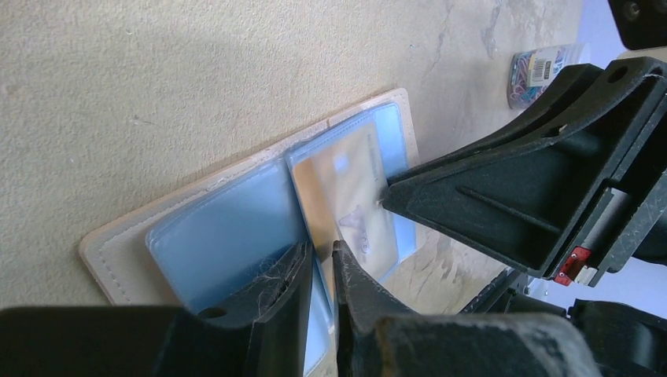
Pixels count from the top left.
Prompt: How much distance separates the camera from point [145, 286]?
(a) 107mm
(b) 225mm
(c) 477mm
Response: (a) 107mm

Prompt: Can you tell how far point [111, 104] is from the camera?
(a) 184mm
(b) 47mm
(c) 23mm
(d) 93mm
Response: (d) 93mm

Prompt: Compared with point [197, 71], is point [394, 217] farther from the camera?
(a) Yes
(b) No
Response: (a) Yes

